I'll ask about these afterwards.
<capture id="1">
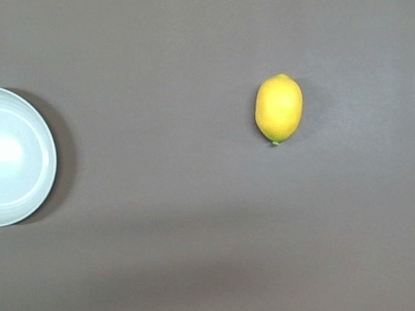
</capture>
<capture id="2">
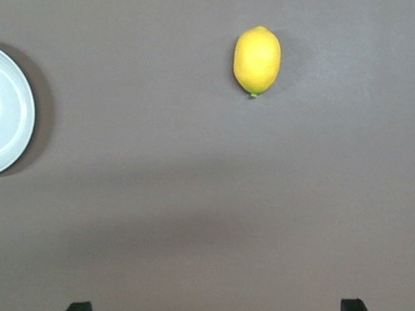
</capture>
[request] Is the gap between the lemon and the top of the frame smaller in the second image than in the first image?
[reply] yes
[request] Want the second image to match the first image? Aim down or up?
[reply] up
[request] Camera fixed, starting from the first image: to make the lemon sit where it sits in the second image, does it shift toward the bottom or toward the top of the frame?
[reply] toward the top
